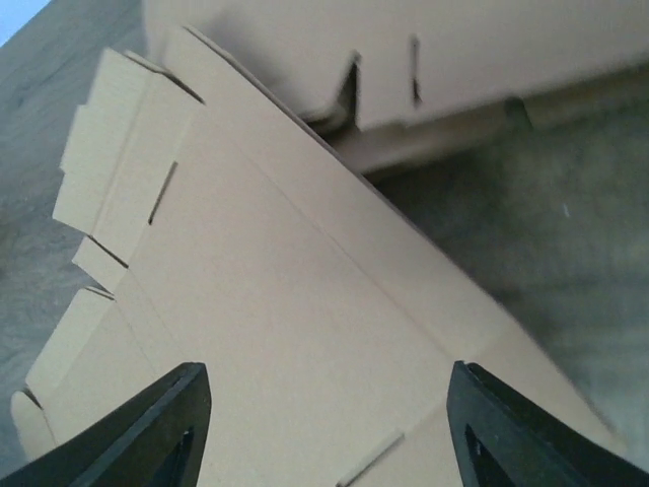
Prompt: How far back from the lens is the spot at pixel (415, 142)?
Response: 17.4 centimeters.

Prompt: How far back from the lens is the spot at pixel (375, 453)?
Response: 17.9 centimeters.

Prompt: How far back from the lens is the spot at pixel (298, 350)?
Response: 20.1 centimeters.

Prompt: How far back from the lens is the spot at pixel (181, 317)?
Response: 24.8 centimeters.

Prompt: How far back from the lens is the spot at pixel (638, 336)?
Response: 15.1 centimeters.

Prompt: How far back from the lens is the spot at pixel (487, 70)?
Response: 14.7 centimeters.

